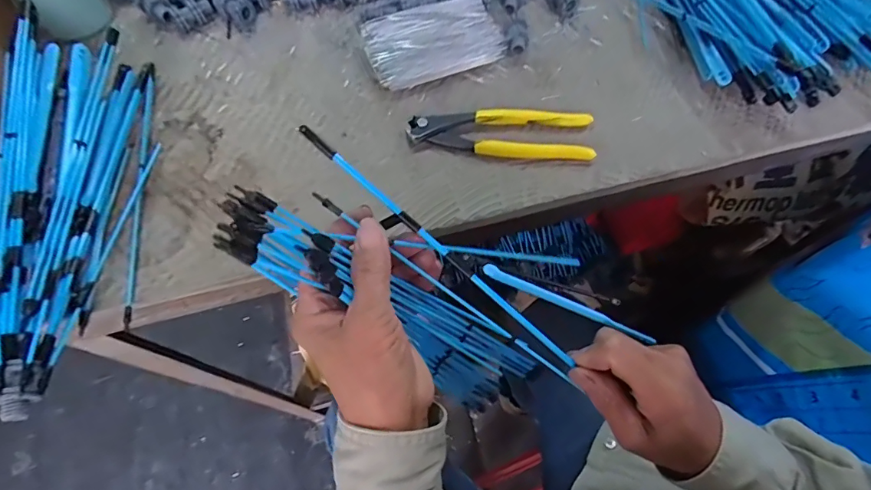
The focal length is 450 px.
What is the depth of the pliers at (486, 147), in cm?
40.9
